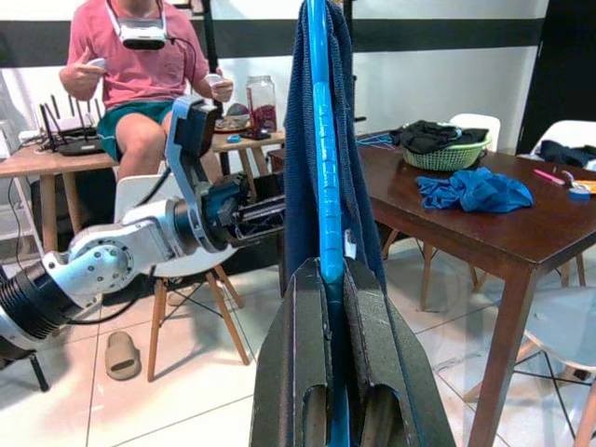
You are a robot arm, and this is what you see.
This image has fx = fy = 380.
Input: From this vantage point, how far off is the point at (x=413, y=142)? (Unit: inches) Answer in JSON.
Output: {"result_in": 39.9}
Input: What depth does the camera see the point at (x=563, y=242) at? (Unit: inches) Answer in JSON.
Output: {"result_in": 27.6}
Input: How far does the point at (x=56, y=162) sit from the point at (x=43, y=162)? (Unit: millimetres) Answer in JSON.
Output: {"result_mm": 49}
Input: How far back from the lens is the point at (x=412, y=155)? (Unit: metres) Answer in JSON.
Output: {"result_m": 1.049}
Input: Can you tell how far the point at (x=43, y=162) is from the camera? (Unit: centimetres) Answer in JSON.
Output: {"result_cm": 130.1}
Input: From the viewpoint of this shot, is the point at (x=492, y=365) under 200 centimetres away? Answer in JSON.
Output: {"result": true}
